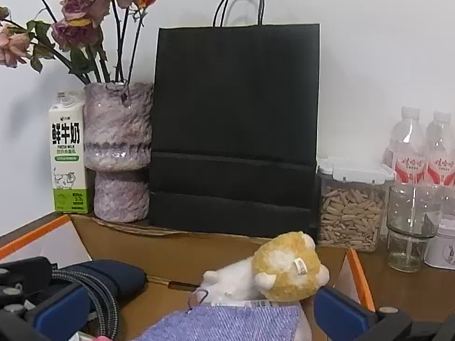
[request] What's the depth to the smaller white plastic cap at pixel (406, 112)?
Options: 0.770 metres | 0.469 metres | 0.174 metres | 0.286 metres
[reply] 0.469 metres
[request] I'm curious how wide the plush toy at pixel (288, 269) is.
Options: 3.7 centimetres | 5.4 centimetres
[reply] 5.4 centimetres
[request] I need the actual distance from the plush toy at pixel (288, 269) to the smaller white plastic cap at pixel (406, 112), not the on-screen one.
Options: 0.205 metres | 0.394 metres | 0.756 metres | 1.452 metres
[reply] 0.394 metres
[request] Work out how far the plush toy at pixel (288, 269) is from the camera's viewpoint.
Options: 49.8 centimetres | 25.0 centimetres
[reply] 25.0 centimetres
